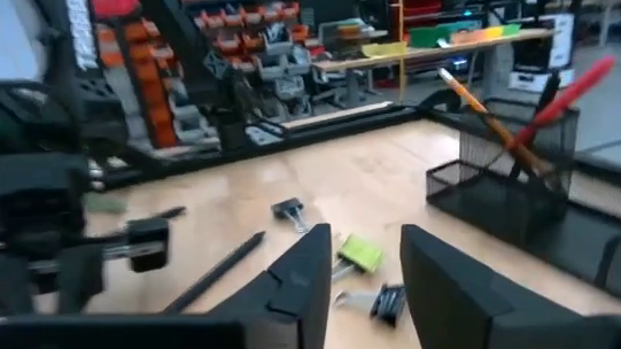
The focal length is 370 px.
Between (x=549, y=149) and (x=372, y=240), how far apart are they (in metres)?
0.193

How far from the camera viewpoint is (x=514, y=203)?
339 millimetres

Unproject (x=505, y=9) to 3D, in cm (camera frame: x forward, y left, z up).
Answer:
(398.6, -216.3, 182.5)

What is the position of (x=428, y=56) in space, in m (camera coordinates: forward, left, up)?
(2.337, -0.758, 0.753)

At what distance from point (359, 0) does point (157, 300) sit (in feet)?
16.178

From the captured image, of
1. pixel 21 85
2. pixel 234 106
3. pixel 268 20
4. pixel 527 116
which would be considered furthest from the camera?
pixel 268 20

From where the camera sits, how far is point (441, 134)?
620mm

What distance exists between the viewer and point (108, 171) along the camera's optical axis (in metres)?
0.613

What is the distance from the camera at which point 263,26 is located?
2101 millimetres

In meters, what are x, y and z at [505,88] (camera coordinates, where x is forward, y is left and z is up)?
(3.897, -2.111, 0.925)

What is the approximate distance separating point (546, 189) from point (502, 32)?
270.5cm

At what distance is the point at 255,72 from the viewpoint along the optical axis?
217.7 cm

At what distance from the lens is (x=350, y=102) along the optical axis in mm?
2728

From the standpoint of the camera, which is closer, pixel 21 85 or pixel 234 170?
pixel 21 85

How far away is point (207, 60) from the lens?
1.872 feet

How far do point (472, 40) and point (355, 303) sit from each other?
2578 millimetres

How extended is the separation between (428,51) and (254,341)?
8.314 ft

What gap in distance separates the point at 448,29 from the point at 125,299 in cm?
257.7

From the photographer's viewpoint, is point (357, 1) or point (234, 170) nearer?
point (234, 170)

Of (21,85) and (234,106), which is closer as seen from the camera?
(21,85)

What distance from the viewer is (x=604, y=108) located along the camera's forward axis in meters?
3.092

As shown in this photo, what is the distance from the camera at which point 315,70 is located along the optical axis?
2.288m

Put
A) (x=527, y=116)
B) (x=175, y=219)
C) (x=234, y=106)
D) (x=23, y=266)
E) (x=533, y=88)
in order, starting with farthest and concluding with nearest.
1. (x=533, y=88)
2. (x=234, y=106)
3. (x=175, y=219)
4. (x=527, y=116)
5. (x=23, y=266)
